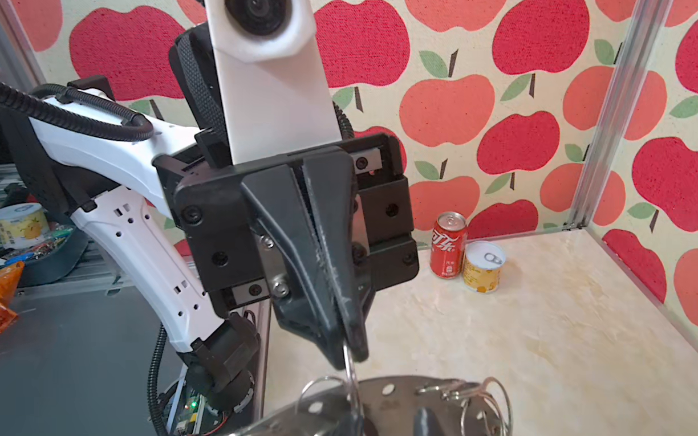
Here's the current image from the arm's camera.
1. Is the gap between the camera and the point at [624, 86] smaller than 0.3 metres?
No.
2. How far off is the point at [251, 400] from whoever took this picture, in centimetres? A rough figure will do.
59 centimetres.
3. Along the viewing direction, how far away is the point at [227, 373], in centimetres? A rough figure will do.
51 centimetres.
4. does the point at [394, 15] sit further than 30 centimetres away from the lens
Yes.
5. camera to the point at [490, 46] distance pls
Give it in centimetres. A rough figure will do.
66 centimetres.
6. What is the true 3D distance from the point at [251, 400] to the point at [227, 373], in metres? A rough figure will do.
0.10 metres.
